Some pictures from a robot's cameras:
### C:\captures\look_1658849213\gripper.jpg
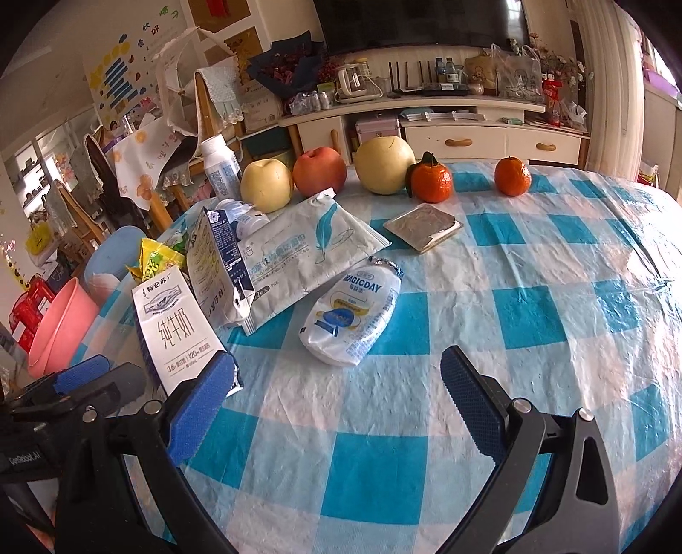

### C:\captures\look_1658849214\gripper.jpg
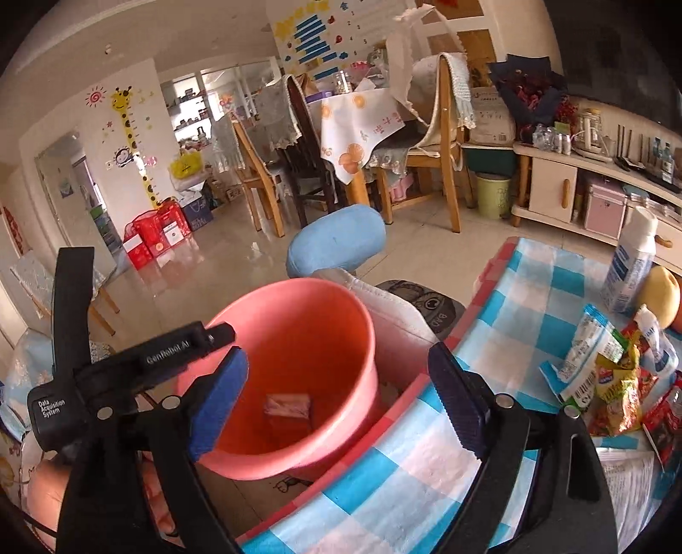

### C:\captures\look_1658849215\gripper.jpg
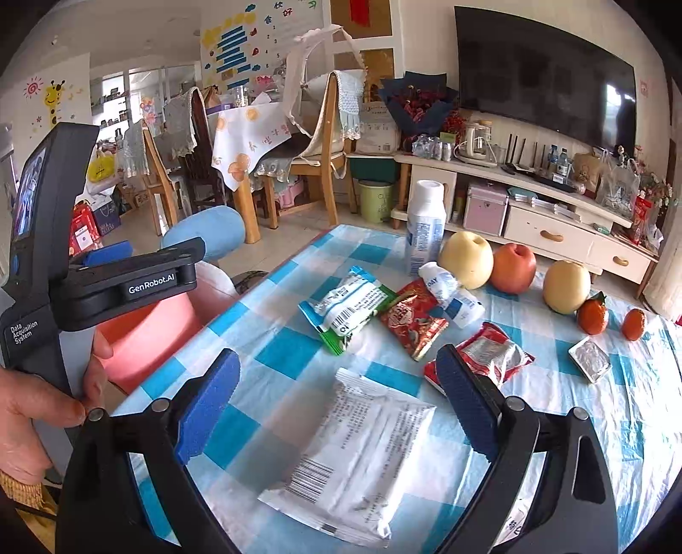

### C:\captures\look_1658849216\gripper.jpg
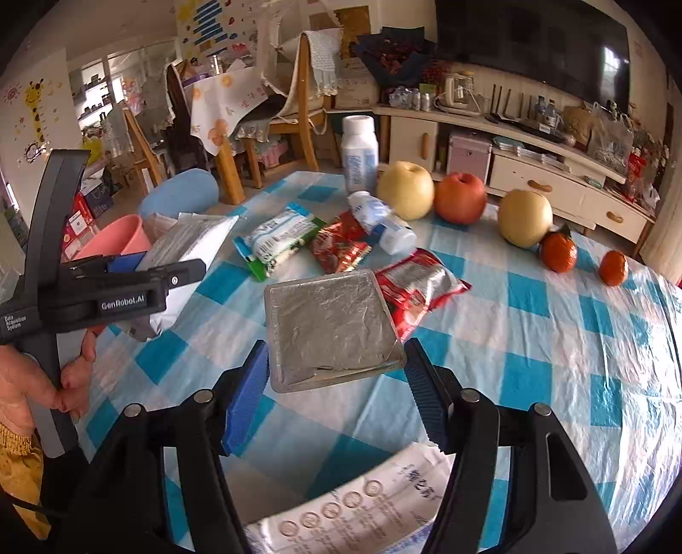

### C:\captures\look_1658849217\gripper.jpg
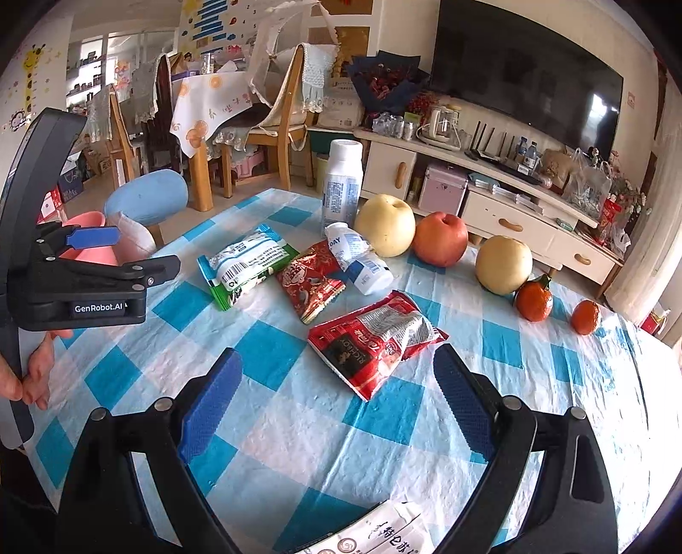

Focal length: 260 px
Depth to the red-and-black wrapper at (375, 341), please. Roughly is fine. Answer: About 215 mm.
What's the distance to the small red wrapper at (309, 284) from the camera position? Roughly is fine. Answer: 257 mm.
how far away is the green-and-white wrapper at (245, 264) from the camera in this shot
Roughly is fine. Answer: 264 mm, roughly.
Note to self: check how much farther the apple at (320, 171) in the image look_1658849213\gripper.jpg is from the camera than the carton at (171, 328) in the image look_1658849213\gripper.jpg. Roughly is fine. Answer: That's about 163 mm.
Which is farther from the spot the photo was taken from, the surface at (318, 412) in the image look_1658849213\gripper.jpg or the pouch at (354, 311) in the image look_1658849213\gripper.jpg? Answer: The pouch at (354, 311) in the image look_1658849213\gripper.jpg is further away.
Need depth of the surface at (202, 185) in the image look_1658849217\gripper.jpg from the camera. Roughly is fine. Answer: I'd estimate 1228 mm.
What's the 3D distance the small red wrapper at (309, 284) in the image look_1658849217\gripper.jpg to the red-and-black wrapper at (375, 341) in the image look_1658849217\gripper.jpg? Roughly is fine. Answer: I'd say 87 mm.
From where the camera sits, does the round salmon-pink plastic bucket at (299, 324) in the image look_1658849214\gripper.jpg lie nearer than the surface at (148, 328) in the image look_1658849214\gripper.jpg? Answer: Yes.
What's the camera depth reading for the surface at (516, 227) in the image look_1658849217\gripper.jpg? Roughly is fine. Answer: Looks like 1117 mm.
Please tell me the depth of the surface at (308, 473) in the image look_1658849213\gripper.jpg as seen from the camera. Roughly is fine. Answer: About 125 mm.
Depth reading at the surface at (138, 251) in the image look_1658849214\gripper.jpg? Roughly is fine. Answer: It's about 2161 mm away.
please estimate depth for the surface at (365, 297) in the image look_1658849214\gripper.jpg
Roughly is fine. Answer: About 325 mm from the camera.
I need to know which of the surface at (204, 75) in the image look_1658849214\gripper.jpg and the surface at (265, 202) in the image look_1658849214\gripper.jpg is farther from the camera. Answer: It's the surface at (204, 75) in the image look_1658849214\gripper.jpg.
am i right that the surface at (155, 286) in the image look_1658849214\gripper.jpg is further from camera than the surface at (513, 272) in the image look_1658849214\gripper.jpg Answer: Yes.
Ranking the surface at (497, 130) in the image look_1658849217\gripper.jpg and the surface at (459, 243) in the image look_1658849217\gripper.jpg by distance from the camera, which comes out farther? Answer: The surface at (497, 130) in the image look_1658849217\gripper.jpg, I'd say.
